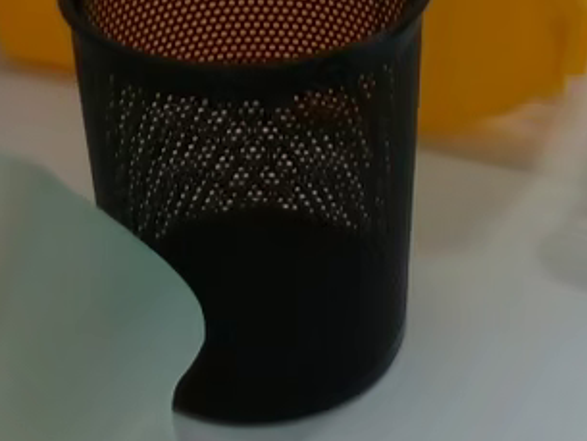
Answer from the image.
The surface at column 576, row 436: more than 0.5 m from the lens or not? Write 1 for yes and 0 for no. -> 0
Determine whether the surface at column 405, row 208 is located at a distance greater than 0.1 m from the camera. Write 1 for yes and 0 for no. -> 1
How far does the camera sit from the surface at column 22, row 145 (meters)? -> 0.393
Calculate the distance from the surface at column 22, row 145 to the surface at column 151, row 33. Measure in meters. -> 0.115
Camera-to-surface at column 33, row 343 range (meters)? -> 0.271
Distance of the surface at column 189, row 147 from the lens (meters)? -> 0.243
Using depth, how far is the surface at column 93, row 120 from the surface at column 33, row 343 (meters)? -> 0.055
